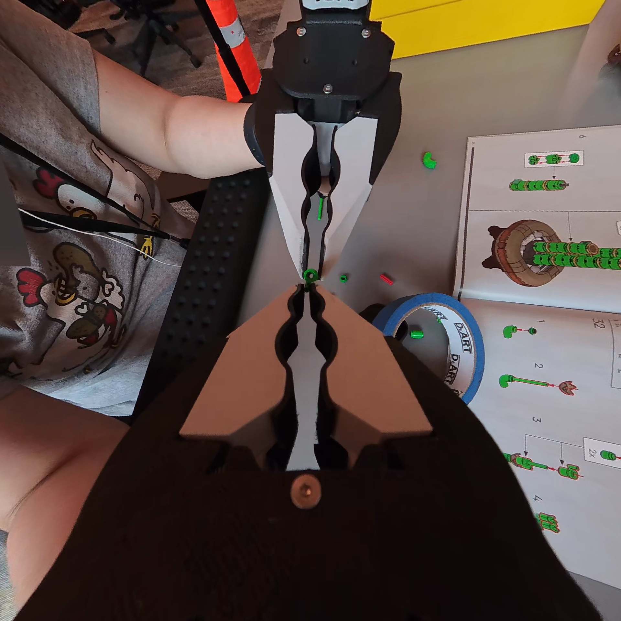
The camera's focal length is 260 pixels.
Q: Guess how far the spot at pixel 41,141 is from the lens. Answer in cm.
A: 27.2
Q: Estimate depth: the spot at pixel 495,33. Answer in cm.
A: 31.7
Q: The spot at pixel 132,339 and the spot at pixel 26,442: distance, in cm?
A: 15.9
Q: Compute the norm of the vector from the spot at pixel 89,96 to the spot at pixel 128,298. Answer in cm.
A: 23.7
Q: How far back from the lens is the spot at pixel 132,339, in cm?
A: 35.7
